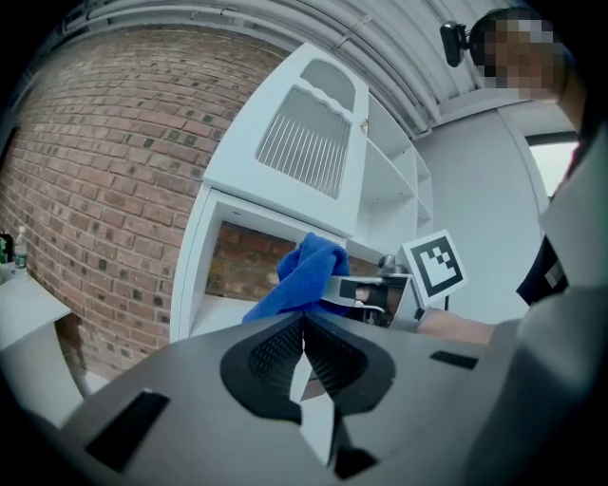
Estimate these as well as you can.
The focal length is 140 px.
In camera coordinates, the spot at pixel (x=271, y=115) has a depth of 21.1 cm.
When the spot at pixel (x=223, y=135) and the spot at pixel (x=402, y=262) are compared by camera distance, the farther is the spot at pixel (x=223, y=135).
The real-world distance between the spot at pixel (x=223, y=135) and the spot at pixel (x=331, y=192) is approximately 51.0 cm.
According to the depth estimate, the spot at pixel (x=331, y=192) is 28.1 cm from the camera.
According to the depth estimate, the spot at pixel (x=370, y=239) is 69.1 cm from the camera.
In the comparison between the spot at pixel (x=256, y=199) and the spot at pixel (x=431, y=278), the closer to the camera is the spot at pixel (x=431, y=278).
